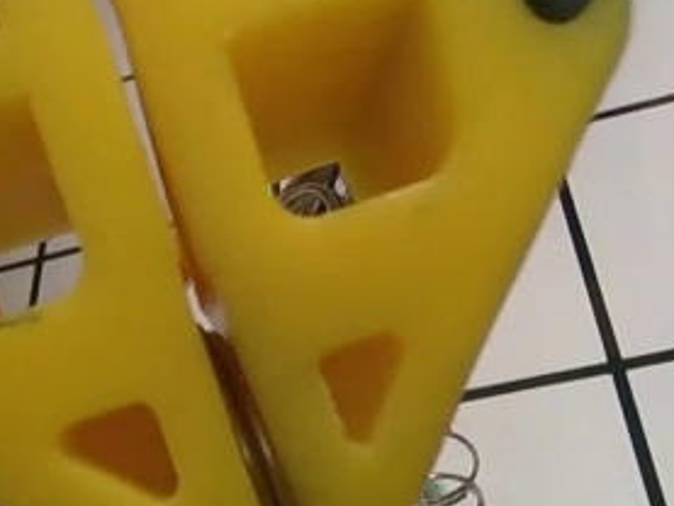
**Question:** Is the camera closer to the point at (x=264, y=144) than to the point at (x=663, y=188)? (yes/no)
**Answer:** yes

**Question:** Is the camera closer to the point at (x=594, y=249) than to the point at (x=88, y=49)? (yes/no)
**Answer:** no

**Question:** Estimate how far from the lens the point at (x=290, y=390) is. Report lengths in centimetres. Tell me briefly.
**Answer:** The point at (x=290, y=390) sits 5.1 cm from the camera.

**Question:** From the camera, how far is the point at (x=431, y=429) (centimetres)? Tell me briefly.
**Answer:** Seen from the camera, the point at (x=431, y=429) lies at a depth of 5.4 cm.

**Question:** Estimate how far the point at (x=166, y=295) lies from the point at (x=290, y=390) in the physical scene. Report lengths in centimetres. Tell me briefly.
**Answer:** The point at (x=290, y=390) and the point at (x=166, y=295) are 0.9 cm apart.

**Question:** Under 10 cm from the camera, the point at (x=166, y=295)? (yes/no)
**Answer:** yes

